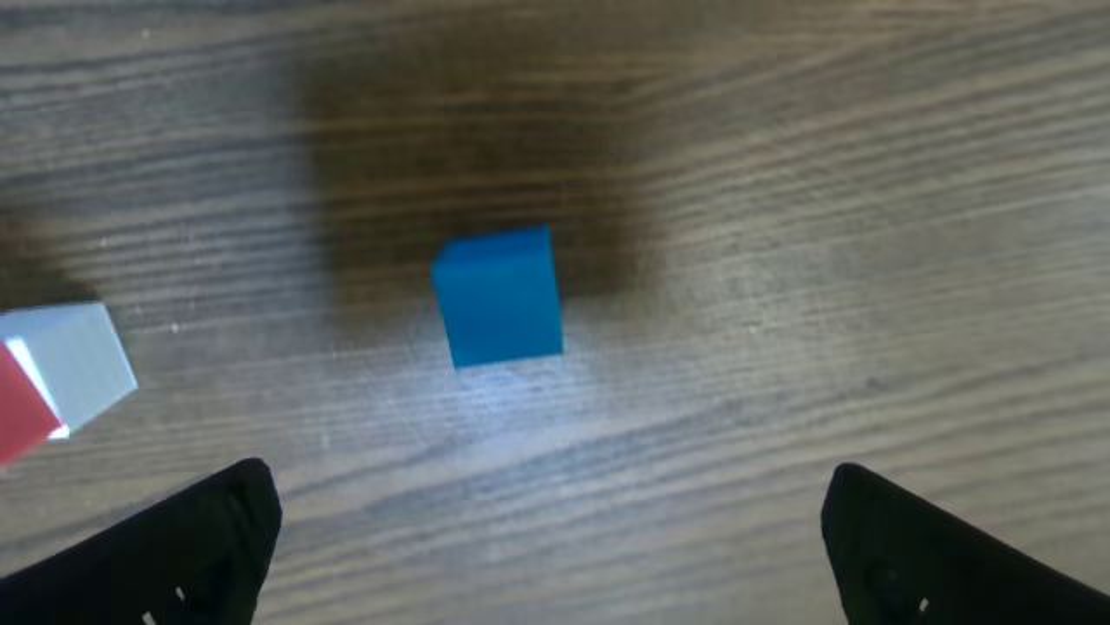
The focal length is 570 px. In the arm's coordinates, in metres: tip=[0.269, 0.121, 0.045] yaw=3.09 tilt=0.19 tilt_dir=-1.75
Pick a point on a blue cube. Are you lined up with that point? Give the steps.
Blue cube: pixel (500, 297)
Going straight down, the gripper lands at: (551, 358)
Offset right in the picture ≈ -0.012 m
Offset up in the picture ≈ 0.025 m
Picture right, in the arm's axes = (cos(yaw), sin(yaw)) = (cos(3.09), sin(3.09)) = (-0.999, 0.052)
Picture up, in the arm's axes = (-sin(yaw), cos(yaw)) = (-0.052, -0.999)
Move = offset right × picture right + offset up × picture up = -0.012 × (-0.999, 0.052) + 0.025 × (-0.052, -0.999) = (0.011, -0.026) m
New position = tip + move = (0.269, 0.121) + (0.011, -0.026) = (0.280, 0.095) m
Length of the move = √(0.011² + (-0.026)²) = 0.028 m
Lined up (within 0.02 m)? 0.028 ≥ 0.02, so no
